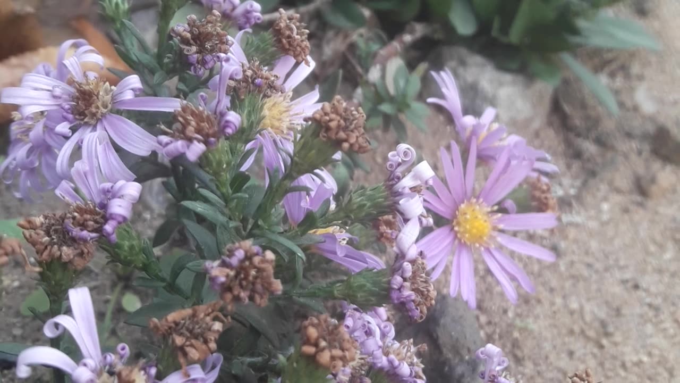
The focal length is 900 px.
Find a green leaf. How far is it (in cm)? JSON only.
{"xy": [614, 33], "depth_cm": 28.8}
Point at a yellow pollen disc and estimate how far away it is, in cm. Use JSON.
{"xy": [473, 223], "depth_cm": 19.9}
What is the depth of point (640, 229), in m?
0.263
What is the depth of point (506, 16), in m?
0.285
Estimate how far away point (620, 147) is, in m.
0.289
